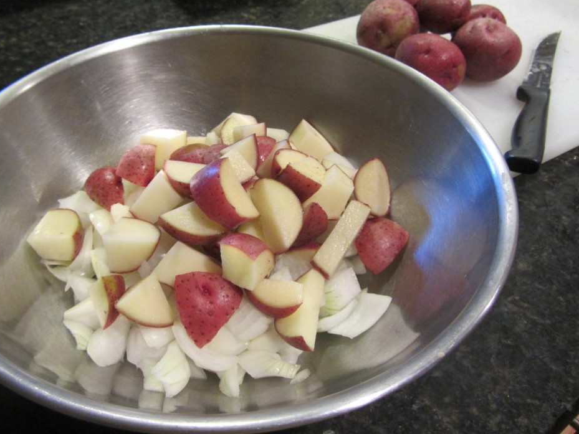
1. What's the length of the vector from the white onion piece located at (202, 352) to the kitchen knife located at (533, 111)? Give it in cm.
Just about 38.6cm.
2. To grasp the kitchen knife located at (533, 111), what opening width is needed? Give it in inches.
Something like 0.9in.
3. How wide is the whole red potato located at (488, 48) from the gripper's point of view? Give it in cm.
Roughly 6.5cm.
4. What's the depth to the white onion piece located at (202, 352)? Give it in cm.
Around 45.6cm.
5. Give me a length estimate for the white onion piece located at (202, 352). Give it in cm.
Estimated 4.8cm.
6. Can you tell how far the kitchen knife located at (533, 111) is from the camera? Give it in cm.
Close to 61.5cm.
